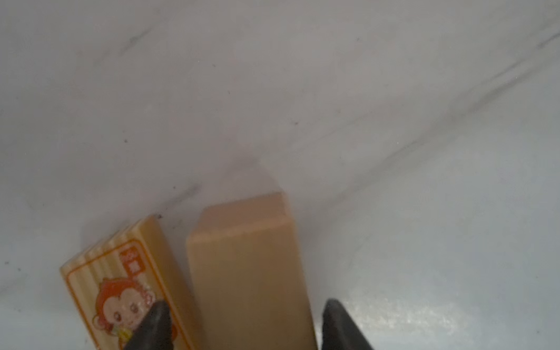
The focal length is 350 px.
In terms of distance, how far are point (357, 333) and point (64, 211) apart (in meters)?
0.101

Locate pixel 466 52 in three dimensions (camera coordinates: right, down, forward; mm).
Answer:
(61, -38, 118)

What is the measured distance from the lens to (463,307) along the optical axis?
133mm

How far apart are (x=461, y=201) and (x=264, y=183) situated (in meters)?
0.066

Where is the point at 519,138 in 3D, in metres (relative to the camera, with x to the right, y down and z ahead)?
(0.078, -0.012, 0.124)

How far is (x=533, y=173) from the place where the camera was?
12.6cm

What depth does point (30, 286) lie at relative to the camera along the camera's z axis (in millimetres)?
124

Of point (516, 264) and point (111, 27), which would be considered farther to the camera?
point (516, 264)

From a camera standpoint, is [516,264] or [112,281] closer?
[112,281]

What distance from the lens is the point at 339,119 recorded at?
0.120m

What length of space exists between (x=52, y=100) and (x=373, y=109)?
11.0 centimetres

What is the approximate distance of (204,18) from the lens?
11.2cm

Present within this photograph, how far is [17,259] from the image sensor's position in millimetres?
122

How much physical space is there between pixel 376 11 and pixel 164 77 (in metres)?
0.074

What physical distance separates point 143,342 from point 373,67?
0.098 metres

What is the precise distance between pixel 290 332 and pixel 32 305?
95 mm

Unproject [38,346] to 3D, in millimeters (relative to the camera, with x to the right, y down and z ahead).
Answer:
(-86, 56, 128)

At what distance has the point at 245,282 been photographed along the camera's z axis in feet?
0.307

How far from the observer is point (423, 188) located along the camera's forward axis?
0.126m

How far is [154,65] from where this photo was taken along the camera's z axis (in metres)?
0.114
